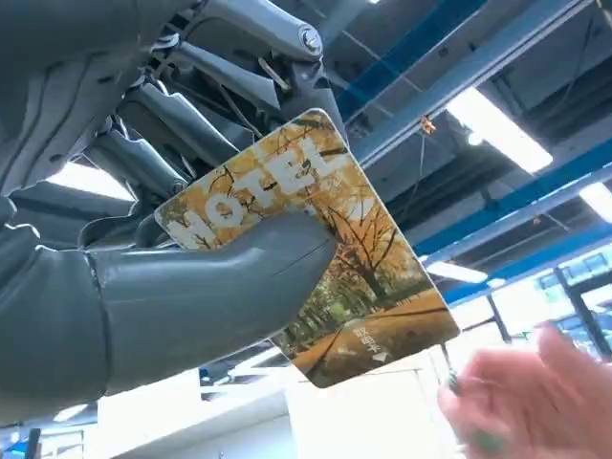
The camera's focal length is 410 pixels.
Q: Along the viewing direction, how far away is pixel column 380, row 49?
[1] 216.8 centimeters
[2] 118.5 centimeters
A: 1
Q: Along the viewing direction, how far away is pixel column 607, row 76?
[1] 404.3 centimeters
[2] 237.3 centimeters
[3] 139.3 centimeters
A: 2
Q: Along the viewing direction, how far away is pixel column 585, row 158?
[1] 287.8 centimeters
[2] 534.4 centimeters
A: 1
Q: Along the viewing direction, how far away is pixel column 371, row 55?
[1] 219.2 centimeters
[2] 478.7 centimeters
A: 1
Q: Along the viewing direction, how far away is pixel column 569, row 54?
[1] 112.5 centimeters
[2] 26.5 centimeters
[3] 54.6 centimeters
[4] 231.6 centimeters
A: 4
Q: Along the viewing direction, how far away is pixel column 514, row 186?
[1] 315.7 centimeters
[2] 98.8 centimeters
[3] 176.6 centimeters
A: 1
